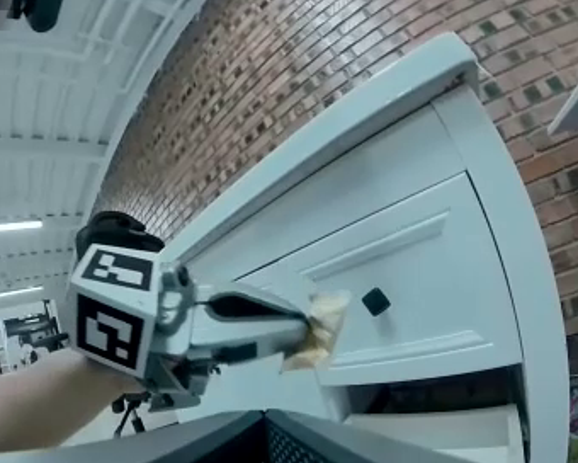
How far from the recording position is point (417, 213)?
292 millimetres

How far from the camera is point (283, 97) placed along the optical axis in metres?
1.006

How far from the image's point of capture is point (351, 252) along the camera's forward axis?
0.341 metres

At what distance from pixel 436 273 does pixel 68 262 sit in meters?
5.365

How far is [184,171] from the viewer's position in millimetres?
1447

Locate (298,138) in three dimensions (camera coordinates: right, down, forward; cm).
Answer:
(1.4, -12.7, 35.5)

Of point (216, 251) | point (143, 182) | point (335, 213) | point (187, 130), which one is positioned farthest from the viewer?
point (143, 182)

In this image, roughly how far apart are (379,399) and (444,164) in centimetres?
47.3

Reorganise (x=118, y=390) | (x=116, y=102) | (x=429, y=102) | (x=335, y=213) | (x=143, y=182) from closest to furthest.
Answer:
(x=118, y=390), (x=429, y=102), (x=335, y=213), (x=143, y=182), (x=116, y=102)

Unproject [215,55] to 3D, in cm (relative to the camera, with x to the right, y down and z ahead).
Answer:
(-37.2, -96.9, 127.8)

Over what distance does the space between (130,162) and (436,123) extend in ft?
7.838

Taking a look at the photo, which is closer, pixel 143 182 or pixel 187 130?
pixel 187 130

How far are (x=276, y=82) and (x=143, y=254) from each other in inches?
40.53

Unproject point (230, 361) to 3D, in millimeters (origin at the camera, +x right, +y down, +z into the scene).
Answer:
(-49, 108, 192)

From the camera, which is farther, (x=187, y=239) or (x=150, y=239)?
(x=150, y=239)

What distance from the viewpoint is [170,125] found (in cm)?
155.6

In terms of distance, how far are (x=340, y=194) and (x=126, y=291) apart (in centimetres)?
28.6

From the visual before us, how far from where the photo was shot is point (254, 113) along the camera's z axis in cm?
110.0

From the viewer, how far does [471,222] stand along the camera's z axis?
0.257 metres

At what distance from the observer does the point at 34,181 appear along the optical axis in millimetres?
2566

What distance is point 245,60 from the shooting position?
1134 mm

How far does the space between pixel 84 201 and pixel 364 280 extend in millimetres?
4492

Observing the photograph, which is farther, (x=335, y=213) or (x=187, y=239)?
(x=187, y=239)
